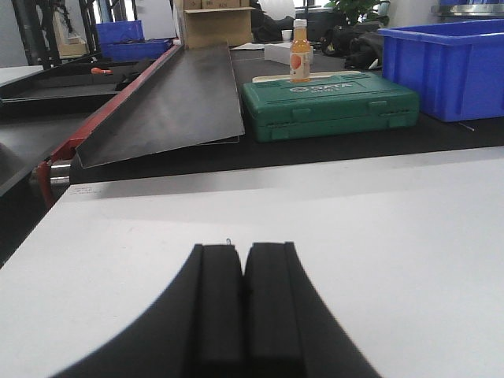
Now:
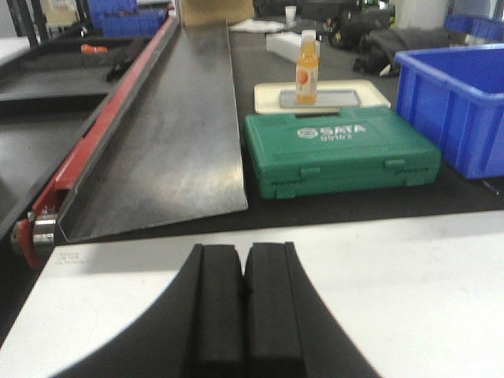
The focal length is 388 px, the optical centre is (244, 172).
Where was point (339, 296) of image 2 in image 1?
[328, 202]
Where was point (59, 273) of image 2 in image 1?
[73, 199]
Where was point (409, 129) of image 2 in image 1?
[390, 83]
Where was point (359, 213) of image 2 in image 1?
[348, 152]
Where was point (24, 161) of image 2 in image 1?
[38, 145]
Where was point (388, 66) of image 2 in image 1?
[376, 60]
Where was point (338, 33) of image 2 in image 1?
[330, 45]
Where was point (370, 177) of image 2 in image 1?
[356, 119]
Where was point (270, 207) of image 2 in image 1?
[266, 148]
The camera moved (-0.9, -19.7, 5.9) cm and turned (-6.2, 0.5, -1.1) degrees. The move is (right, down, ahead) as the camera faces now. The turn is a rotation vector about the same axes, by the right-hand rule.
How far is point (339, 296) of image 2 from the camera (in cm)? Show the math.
In image 1: (328, 202)
Lens distortion: small
Without the rotation = (328, 202) rotated by (6.2, -0.5, 1.1) degrees = (324, 162)
Shift in y = 162 - 296 = -134 px
Pixels from centre = 162 - 172 = -10 px
Depth = (focal length · move down - pixels from centre · move ahead) / shift = (388 · (-19.7) - (-10) · 5.9) / (-134) = (-7643.6 - (-59)) / (-134) = -7584.6 / (-134) = 56.6 cm
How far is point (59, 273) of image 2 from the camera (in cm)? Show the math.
In image 1: (73, 199)
Lens distortion: small
Without the rotation = (73, 199) rotated by (6.2, -0.5, 1.1) degrees = (69, 154)
Shift in y = 154 - 273 = -119 px
Pixels from centre = 154 - 172 = -18 px
Depth = (focal length · move down - pixels from centre · move ahead) / shift = (388 · (-19.7) - (-18) · 5.9) / (-119) = (-7643.6 - (-106.2)) / (-119) = -7537.4 / (-119) = 63.3 cm
